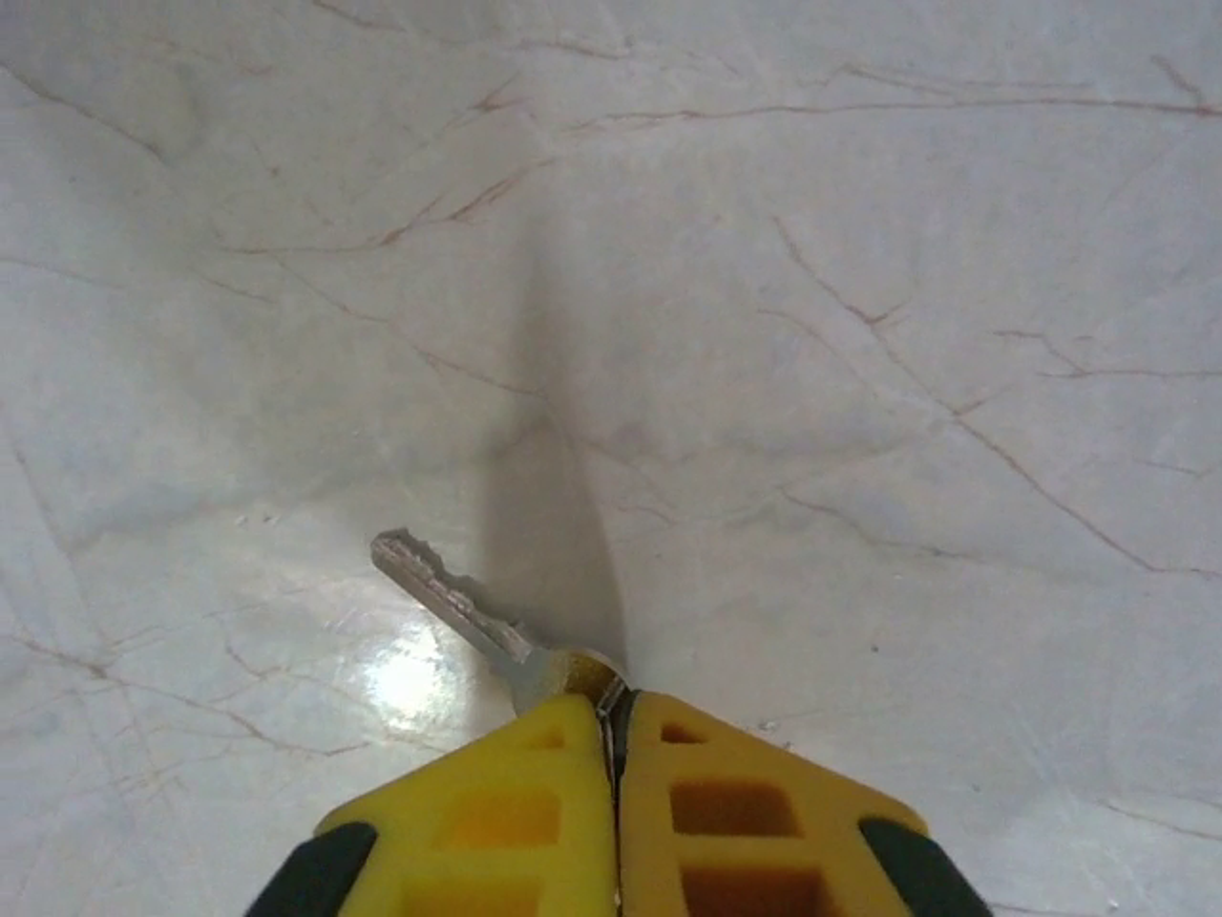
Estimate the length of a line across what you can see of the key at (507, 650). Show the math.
Actual size ≈ 3.4 cm
Edge pixels: (378, 568), (604, 712)
Size in the image = sqrt((604 - 378)^2 + (712 - 568)^2) = 268 px
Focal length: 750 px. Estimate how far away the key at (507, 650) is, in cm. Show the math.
Distance from the camera = focal length * actual size / size in the image = 750 * 3.4 / 268 = 9.5 cm
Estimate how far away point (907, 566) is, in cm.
9.1
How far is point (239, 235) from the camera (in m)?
0.088
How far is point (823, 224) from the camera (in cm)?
8.4
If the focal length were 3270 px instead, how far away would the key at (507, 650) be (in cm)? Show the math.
Distance from the camera = focal length * actual size / size in the image = 3270 * 3.4 / 268 = 41.5 cm
